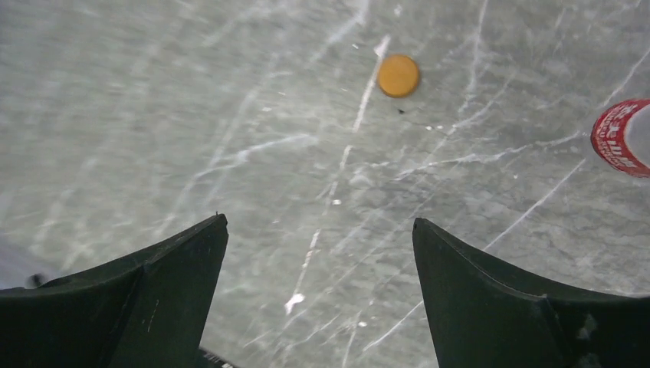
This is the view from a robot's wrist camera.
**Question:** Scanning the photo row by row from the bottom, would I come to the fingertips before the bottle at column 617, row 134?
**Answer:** Yes.

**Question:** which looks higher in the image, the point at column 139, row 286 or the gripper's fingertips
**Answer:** In the image, the gripper's fingertips appear higher than the point at column 139, row 286.

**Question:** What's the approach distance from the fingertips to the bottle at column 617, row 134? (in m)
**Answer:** Estimated 0.09 m.

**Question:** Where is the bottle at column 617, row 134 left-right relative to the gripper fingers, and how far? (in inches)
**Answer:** It's 8 in to the right.

